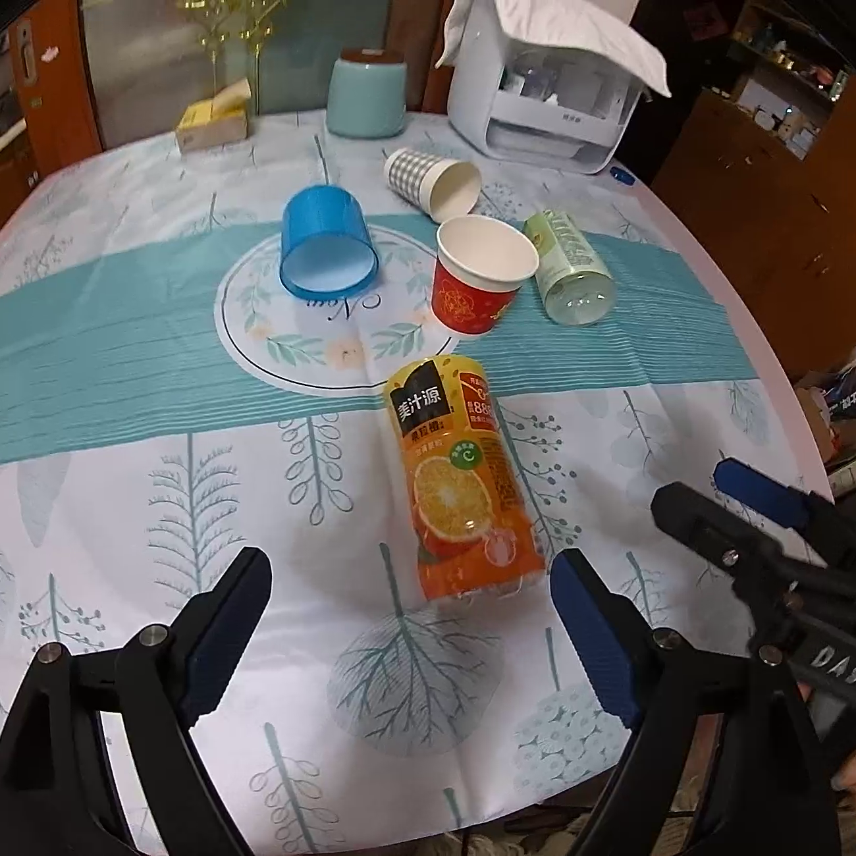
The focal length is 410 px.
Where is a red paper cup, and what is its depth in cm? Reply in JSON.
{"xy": [482, 263], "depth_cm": 24.3}
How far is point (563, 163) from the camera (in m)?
0.48
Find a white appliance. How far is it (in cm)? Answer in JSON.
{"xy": [574, 129], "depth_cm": 39.8}
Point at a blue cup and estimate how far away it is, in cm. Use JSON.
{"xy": [329, 259], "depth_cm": 26.0}
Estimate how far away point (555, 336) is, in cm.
31.3
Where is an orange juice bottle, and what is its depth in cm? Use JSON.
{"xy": [472, 524], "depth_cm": 17.4}
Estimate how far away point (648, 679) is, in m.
0.06
